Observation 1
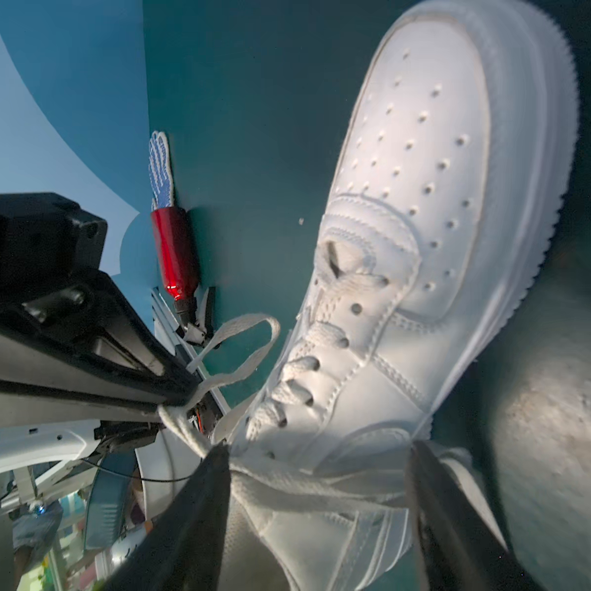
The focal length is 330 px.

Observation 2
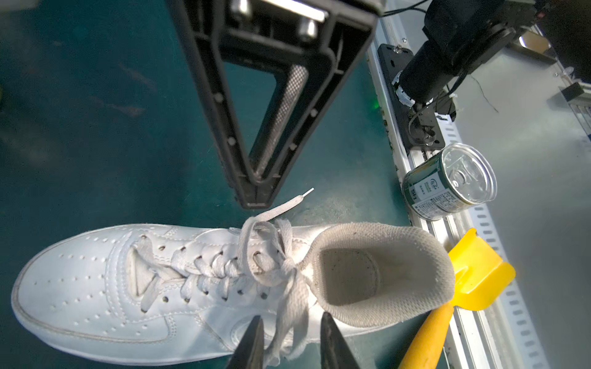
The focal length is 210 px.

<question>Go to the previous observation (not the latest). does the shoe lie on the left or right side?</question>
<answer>Right</answer>
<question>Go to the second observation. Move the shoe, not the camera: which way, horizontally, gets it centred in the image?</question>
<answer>Right</answer>
